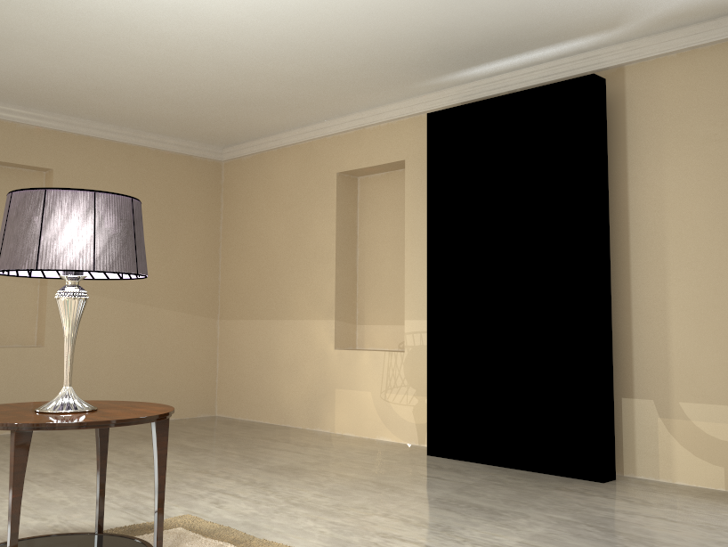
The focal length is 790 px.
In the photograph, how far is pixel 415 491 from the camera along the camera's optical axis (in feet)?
12.5

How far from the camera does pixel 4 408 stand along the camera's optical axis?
8.41 feet

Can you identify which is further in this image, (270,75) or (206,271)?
(206,271)

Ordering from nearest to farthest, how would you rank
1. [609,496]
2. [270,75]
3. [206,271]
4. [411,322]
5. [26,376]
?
[609,496]
[270,75]
[411,322]
[26,376]
[206,271]

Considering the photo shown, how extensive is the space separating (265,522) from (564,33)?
9.54 feet

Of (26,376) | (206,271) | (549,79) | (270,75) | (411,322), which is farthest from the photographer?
(206,271)

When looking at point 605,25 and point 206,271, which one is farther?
point 206,271

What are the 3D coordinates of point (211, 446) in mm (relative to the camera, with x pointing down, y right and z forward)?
(1117, -987, 5143)

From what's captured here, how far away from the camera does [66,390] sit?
251 centimetres

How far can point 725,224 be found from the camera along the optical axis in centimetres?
394

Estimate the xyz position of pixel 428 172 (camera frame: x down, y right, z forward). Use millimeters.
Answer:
(-642, 409, 4981)

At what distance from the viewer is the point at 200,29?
421cm

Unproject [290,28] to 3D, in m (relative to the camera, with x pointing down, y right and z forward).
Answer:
(-1.31, -0.39, 4.17)

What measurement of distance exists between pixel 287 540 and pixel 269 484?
104 cm

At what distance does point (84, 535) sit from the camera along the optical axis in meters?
2.75

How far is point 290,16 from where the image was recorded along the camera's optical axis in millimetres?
4012

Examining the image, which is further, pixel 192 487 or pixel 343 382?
pixel 343 382

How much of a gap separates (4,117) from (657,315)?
4614mm

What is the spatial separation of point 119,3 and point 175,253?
10.1ft

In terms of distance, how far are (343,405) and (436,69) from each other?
250cm

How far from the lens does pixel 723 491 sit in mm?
3884

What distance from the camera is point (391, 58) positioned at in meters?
4.63

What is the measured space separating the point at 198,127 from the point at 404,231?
6.32 feet
